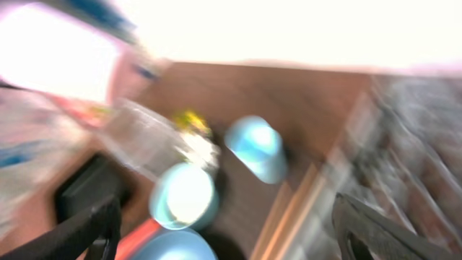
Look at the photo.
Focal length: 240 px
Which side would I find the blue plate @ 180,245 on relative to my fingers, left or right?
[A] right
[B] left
B
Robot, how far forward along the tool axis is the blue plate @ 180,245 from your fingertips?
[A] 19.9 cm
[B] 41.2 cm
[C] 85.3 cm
A
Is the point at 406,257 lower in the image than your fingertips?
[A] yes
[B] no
A
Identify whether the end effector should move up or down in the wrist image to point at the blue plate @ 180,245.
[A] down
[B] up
A
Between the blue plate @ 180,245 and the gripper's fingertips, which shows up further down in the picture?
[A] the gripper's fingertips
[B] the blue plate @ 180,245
B
